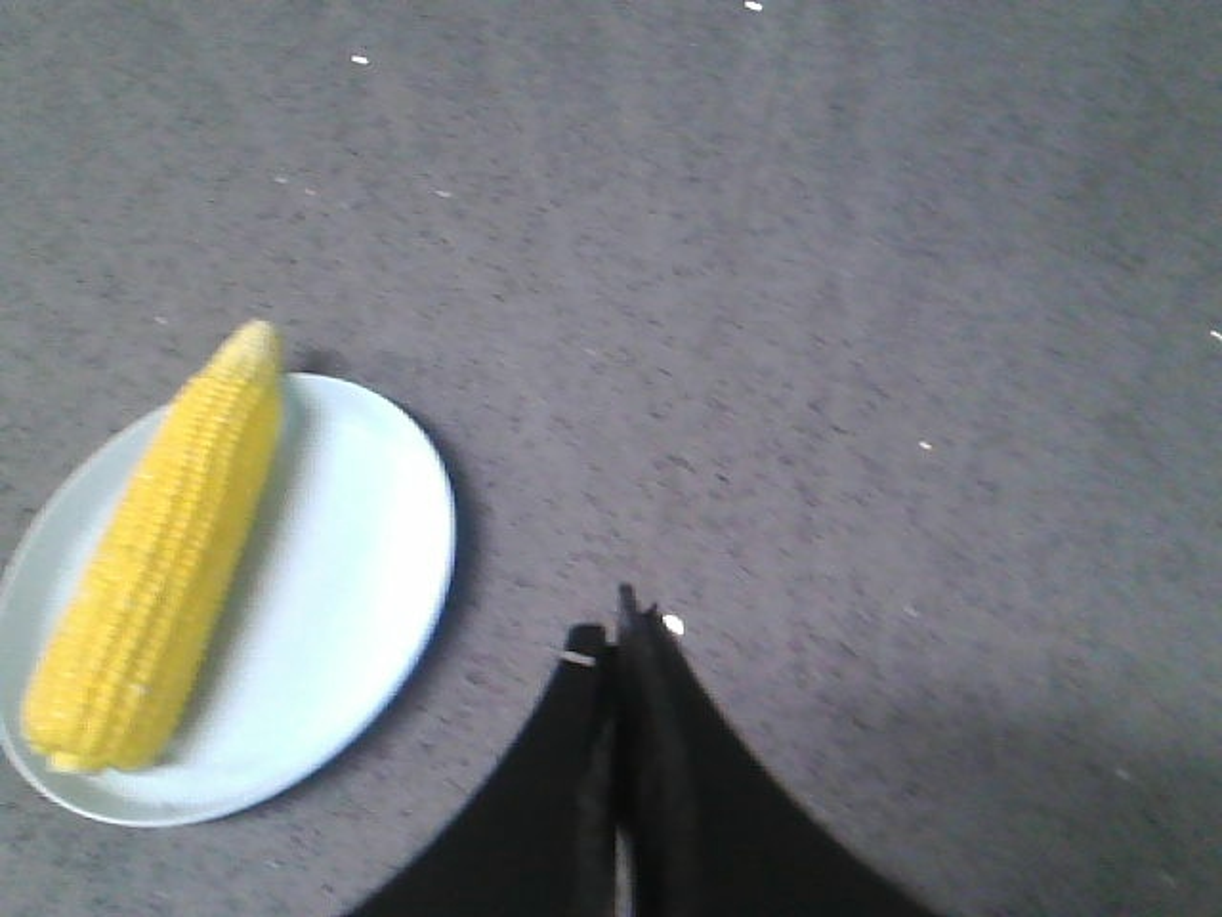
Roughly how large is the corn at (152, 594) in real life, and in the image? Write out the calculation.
Actual span ≈ 18.1 cm
Edges: (74, 771), (271, 328)
Span in the image = √((271 - 74)² + (771 - 328)²) = 485 px
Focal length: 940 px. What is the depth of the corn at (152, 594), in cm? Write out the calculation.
Depth = focal length × actual span / span in the image = 940 × 18.1 / 485 = 35.1 cm
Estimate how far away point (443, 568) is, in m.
0.35
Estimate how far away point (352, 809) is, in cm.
33.2
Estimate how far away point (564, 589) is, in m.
0.36
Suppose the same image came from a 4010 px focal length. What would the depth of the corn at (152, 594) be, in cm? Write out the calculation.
Depth = focal length × actual span / span in the image = 4010 × 18.1 / 485 = 149.7 cm
